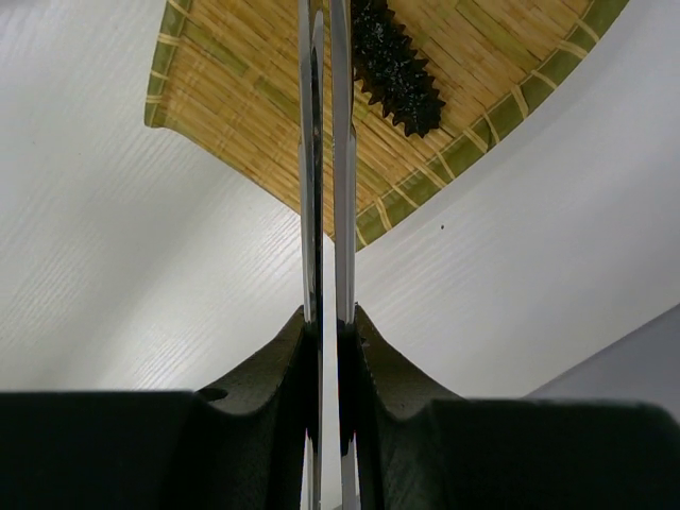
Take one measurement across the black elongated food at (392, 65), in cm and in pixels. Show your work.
Actual size ≈ 2.7 cm
Edge pixels: (364, 81), (416, 52)
Size in pixels = √((416 - 364)² + (81 - 52)²) = 60 px
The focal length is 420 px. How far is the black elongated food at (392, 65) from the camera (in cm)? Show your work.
Distance = focal length · actual size / size in pixels = 420 · 2.7 / 60 = 18.9 cm
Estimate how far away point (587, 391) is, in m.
0.310
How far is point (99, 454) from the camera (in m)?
0.031
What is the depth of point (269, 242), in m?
0.263
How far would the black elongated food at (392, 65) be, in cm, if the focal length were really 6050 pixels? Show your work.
Distance = focal length · actual size / size in pixels = 6050 · 2.7 / 60 = 272.3 cm
